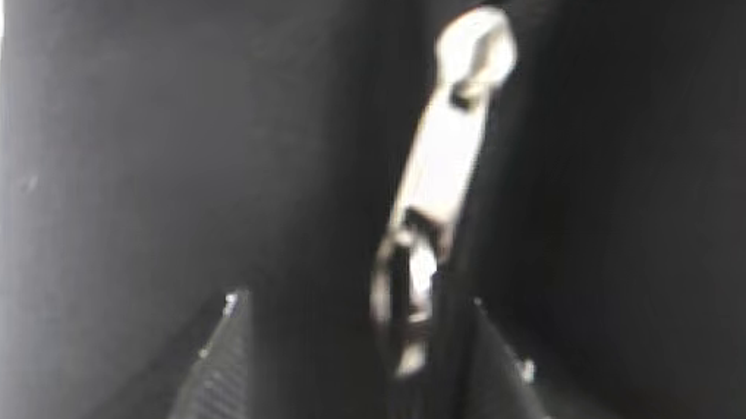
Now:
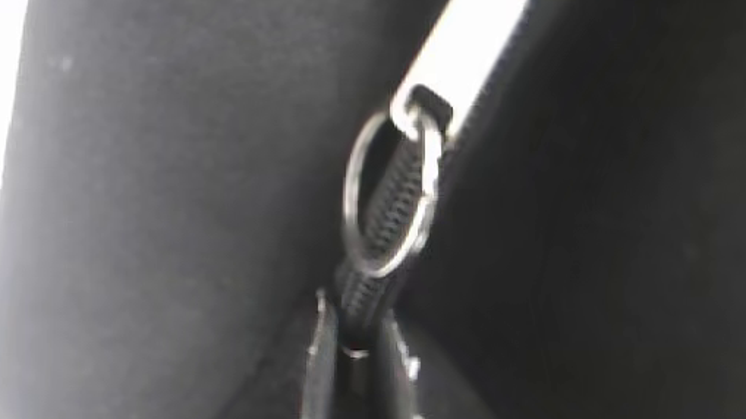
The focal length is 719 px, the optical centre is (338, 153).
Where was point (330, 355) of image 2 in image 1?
on the gripper
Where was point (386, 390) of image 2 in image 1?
on the gripper
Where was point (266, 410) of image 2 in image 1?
on the gripper
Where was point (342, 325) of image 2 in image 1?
on the gripper
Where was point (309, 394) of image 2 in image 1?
on the gripper
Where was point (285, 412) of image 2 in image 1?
on the gripper
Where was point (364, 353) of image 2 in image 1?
on the gripper
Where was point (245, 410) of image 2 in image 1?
on the gripper
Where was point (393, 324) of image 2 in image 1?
on the gripper
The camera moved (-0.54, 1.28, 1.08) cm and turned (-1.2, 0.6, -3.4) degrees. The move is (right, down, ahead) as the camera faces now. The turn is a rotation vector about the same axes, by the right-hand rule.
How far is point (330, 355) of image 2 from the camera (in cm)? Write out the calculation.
In image 1: it moves with the camera, so can't triangulate
Estimated depth: about 9.5 cm
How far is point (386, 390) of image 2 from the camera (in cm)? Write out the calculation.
In image 1: it moves with the camera, so can't triangulate
Estimated depth: about 9.0 cm
